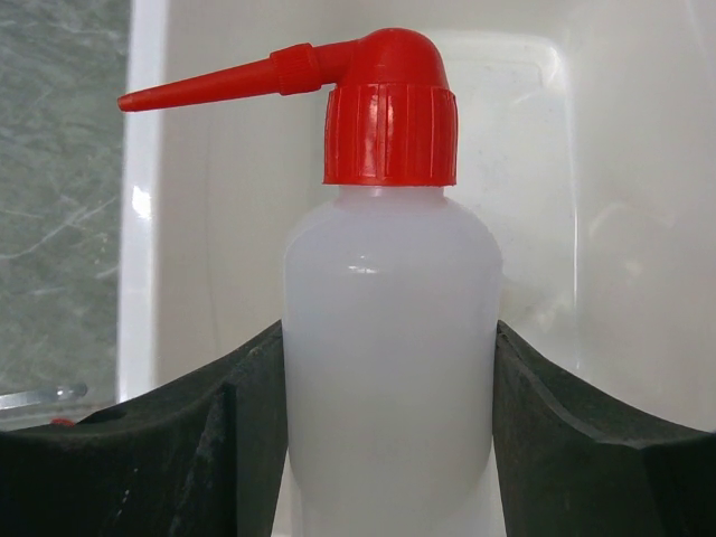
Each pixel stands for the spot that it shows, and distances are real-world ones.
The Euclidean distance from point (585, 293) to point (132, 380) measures 27.4 centimetres.
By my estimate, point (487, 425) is 12.2 centimetres from the camera.
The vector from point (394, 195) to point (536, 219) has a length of 24.1 centimetres.
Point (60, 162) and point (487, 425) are 36.2 centimetres apart.
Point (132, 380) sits 16.4 centimetres from the camera.
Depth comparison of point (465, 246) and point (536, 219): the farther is point (536, 219).
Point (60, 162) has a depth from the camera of 36.5 centimetres.
